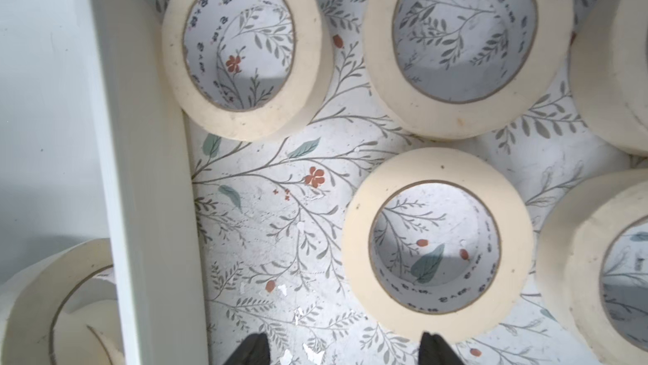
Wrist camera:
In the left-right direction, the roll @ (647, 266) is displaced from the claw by 0.20 m to the right.
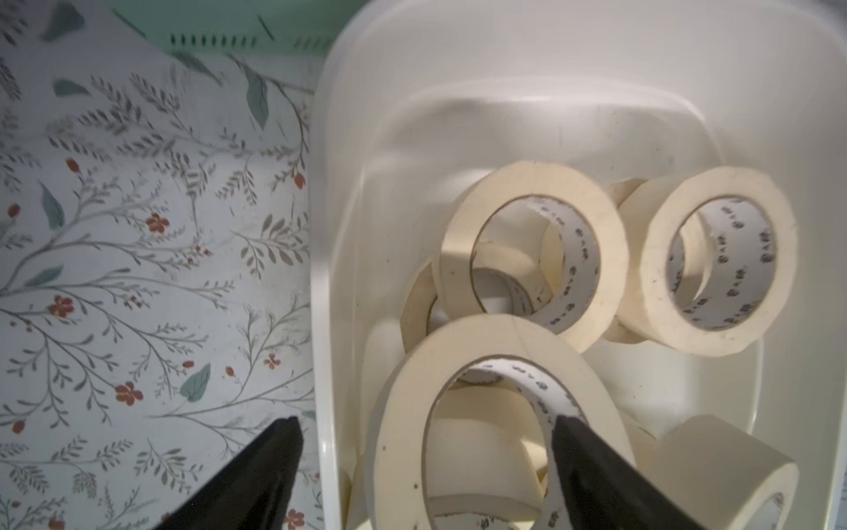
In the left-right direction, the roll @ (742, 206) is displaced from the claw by 0.21 m to the right.
